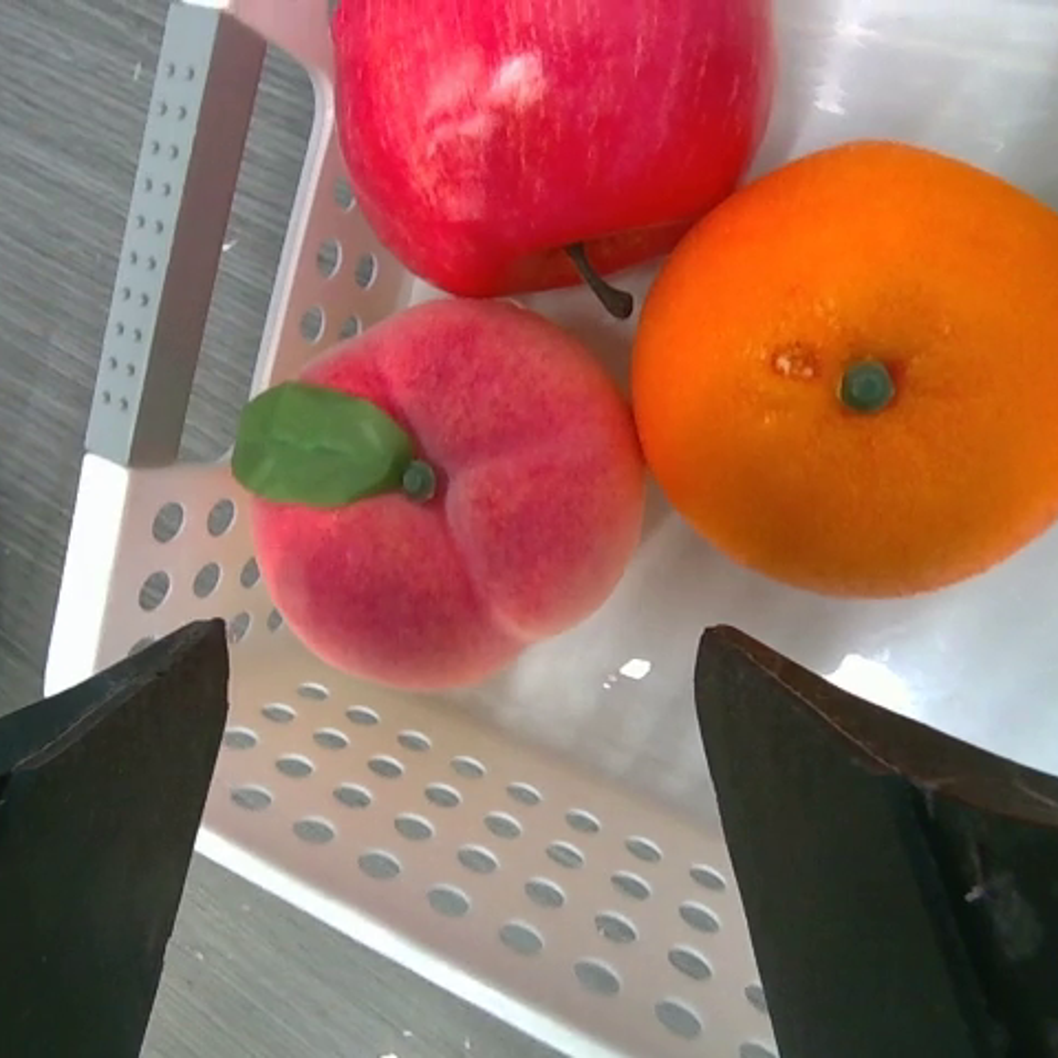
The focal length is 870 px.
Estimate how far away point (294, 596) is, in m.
0.162
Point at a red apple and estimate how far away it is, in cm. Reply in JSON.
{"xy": [538, 122], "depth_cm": 13.2}
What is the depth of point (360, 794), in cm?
18.4
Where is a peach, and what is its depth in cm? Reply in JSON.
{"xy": [461, 519], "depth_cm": 15.4}
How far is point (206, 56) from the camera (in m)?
0.140
